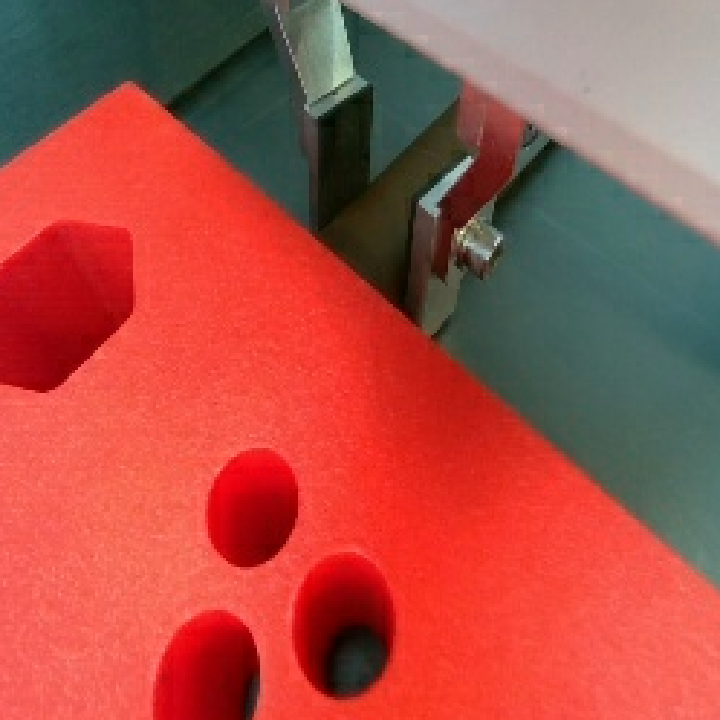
Along the camera's viewing axis, the surface at (672, 284) is 6.0 inches out.
From the surface at (244, 241) to the surface at (672, 284) it is 5.5 inches.
Seen from the camera, the surface at (47, 276) lies at a depth of 4.1 inches.
In this photo, of the surface at (626, 212) and the surface at (683, 461), the one closer to the camera is the surface at (683, 461).
